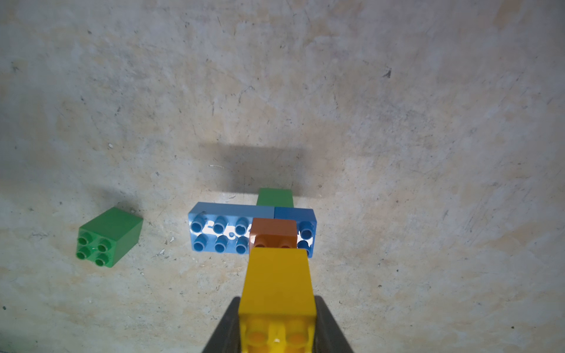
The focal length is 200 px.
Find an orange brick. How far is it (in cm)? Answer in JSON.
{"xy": [271, 233], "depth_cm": 12.9}
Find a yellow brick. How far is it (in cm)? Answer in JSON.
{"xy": [277, 305], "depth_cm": 8.2}
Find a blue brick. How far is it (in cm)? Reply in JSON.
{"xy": [218, 222], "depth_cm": 14.6}
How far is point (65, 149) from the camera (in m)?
0.192
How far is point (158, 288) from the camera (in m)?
0.251
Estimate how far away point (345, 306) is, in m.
0.258
